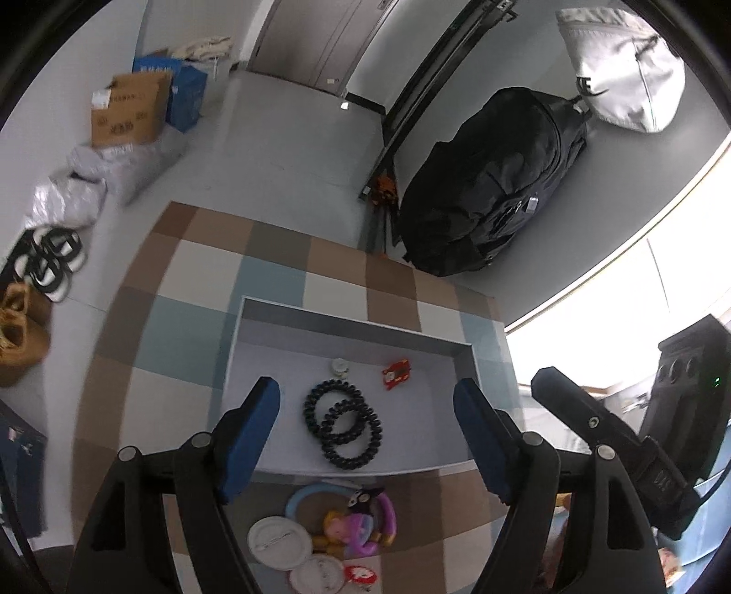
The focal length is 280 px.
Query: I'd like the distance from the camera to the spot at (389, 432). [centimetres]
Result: 21.6 centimetres.
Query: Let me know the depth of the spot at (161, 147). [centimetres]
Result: 64.2 centimetres.
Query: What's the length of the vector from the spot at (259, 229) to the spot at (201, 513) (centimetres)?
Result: 26.4 centimetres.
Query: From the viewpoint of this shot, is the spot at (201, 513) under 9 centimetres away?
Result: Yes.
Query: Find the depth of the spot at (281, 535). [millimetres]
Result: 133 millimetres.
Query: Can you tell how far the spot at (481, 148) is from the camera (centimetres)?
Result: 40.2 centimetres.
